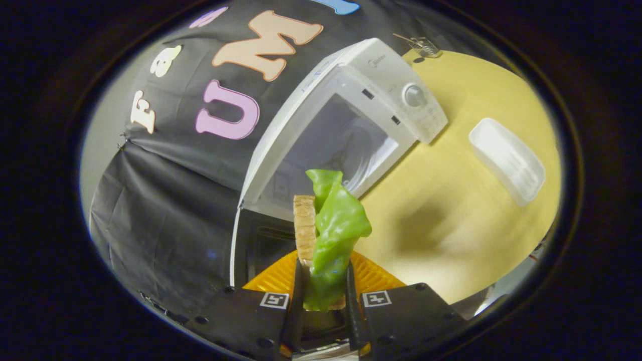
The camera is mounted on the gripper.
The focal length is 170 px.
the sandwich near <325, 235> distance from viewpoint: 10 cm
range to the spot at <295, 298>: 7 cm
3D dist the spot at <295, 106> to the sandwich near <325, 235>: 20 cm
